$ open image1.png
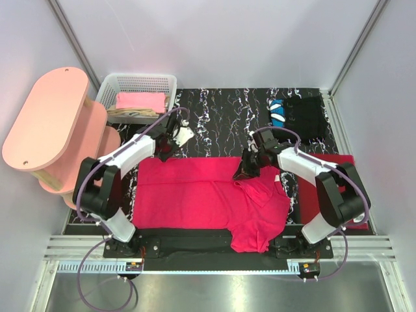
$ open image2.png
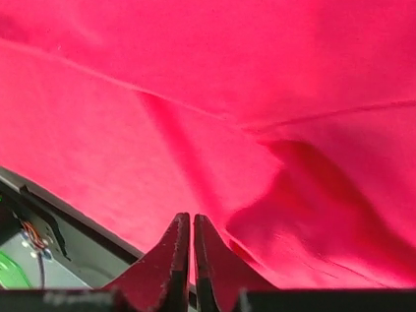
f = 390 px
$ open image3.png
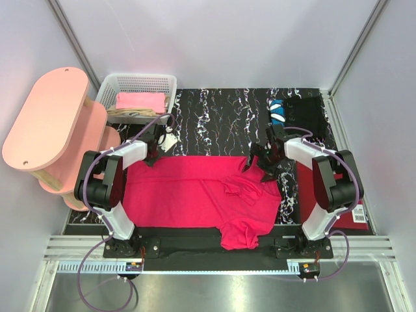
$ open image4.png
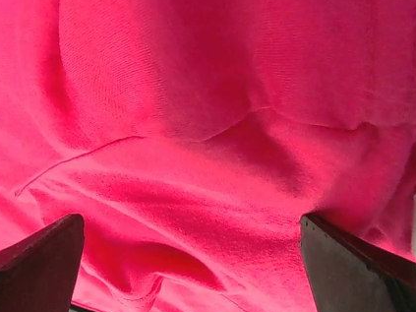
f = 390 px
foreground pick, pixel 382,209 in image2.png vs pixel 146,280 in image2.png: pixel 146,280 in image2.png
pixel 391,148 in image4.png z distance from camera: 0.108 meters
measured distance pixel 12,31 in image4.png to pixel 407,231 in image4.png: 0.153 meters
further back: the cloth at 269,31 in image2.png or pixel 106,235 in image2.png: pixel 106,235 in image2.png
